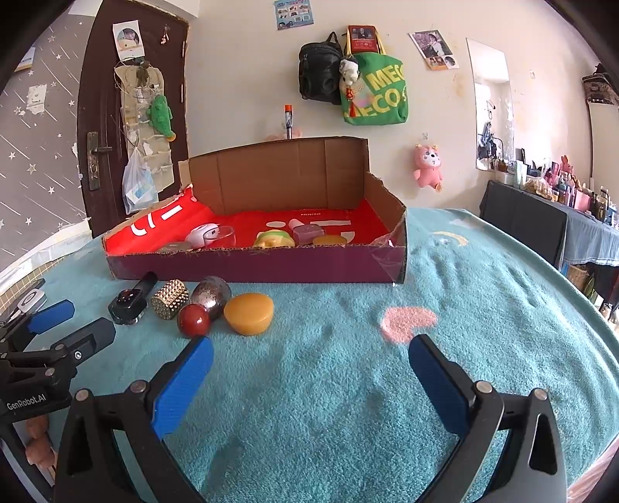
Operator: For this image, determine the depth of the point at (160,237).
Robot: 32.0 cm
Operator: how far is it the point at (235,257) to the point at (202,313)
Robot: 6.3 cm
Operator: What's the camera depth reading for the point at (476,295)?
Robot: 18.1 cm
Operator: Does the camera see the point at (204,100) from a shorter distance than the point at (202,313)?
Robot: no
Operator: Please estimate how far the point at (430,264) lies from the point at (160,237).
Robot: 38.1 cm
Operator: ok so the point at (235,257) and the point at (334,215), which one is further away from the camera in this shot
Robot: the point at (334,215)
